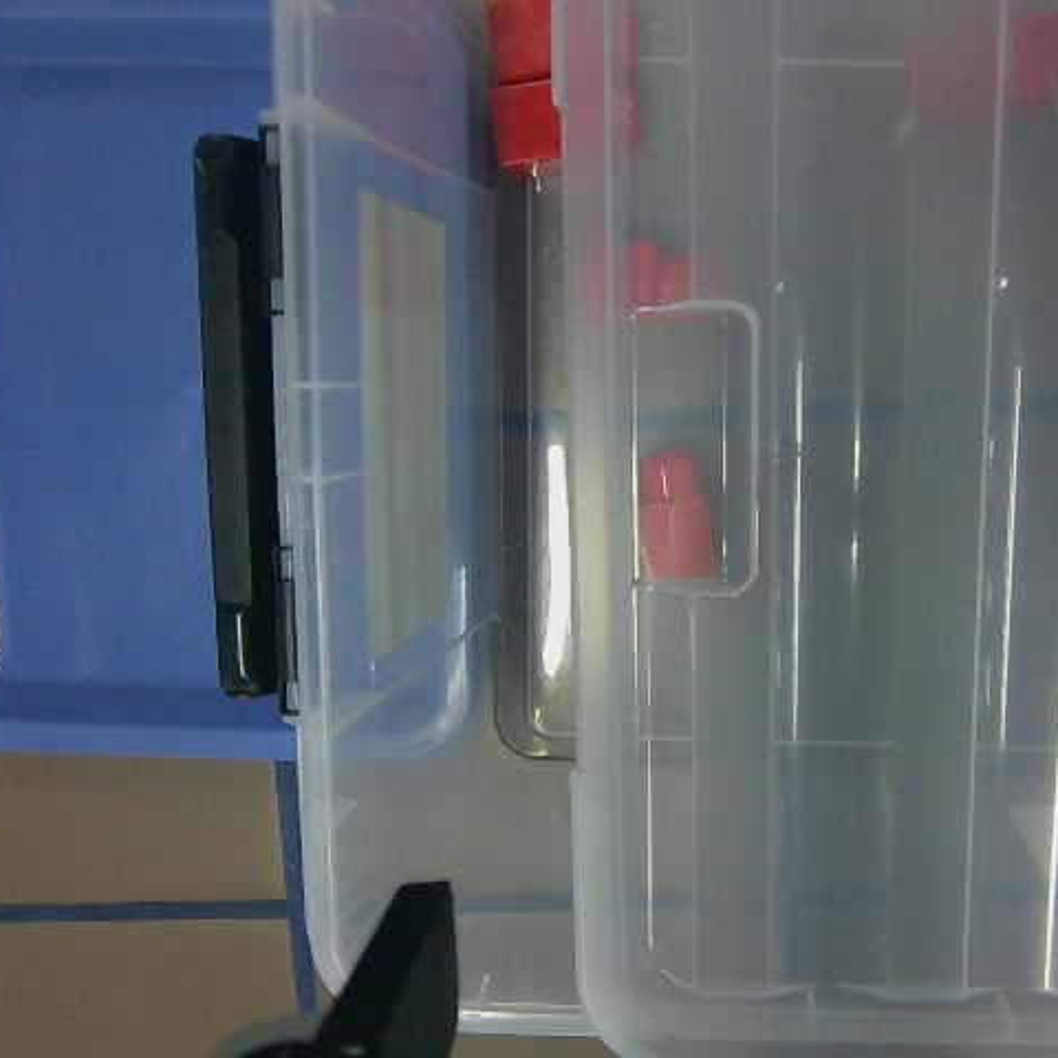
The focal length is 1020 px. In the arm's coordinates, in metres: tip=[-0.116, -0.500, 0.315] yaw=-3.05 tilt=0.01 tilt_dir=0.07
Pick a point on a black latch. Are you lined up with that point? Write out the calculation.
Black latch: at (236, 166)
Going straight down, the gripper lands at: (721, 580)
Error right in the image ≈ -0.147 m
Error up in the image ≈ 0.153 m
Image right, in the arm's axes = (cos(yaw), sin(yaw)) = (cos(-3.05), sin(-3.05)) = (-0.996, -0.091)
Image up, in the arm's axes = (-sin(yaw), cos(yaw)) = (0.091, -0.996)
Move = error right × image right + error up × image up = -0.147 × (-0.996, -0.091) + 0.153 × (0.091, -0.996) = (0.160, -0.139) m
New position = tip + move = (-0.116, -0.500) + (0.160, -0.139) = (0.044, -0.639) m
Distance to move = √(0.160² + (-0.139)²) = 0.212 m
Lined up (within 0.02 m)? 0.212 ≥ 0.02, so no
